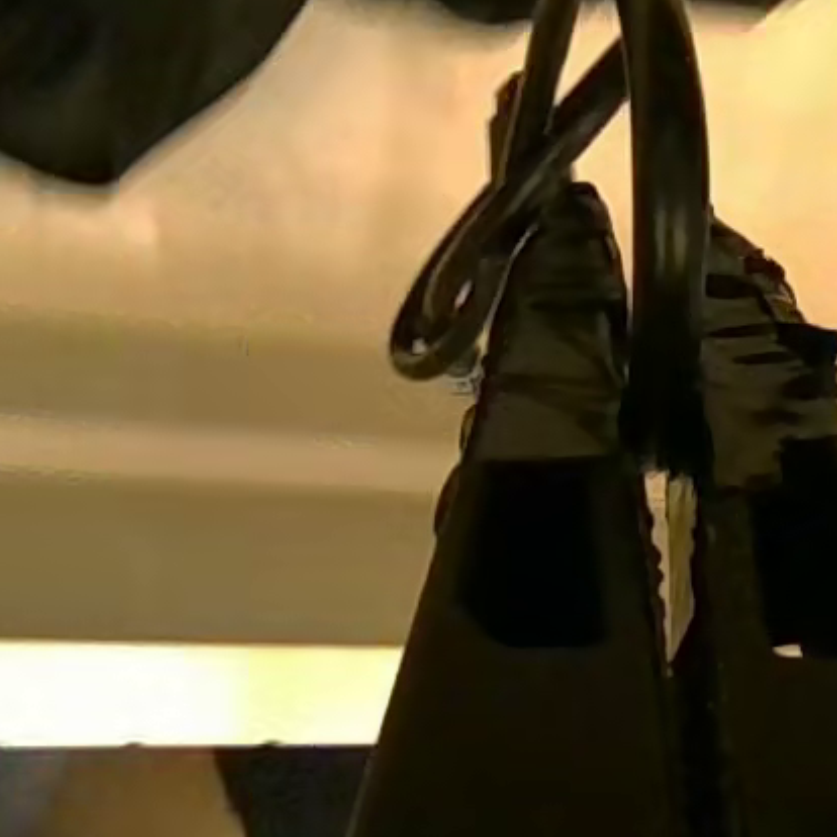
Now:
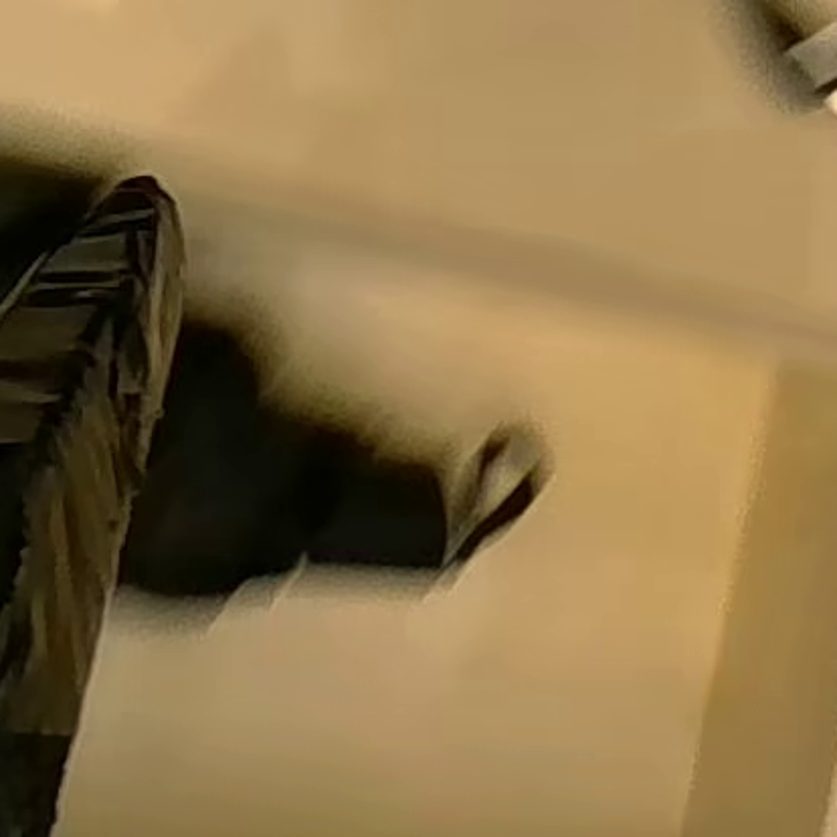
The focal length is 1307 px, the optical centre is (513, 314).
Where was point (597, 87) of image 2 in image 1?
out of view
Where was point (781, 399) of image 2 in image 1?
out of view
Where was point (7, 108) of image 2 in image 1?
out of view
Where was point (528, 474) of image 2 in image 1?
out of view
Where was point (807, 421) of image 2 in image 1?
out of view
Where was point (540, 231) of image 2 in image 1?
out of view
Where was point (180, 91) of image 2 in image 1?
out of view
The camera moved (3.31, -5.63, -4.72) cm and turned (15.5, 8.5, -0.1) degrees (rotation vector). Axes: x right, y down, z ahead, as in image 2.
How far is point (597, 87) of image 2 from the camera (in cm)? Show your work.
In image 1: out of view, so can't triangulate
Estimated depth ≈ 25.9 cm
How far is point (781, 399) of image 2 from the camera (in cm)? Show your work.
In image 1: out of view, so can't triangulate
Estimated depth ≈ 42.3 cm
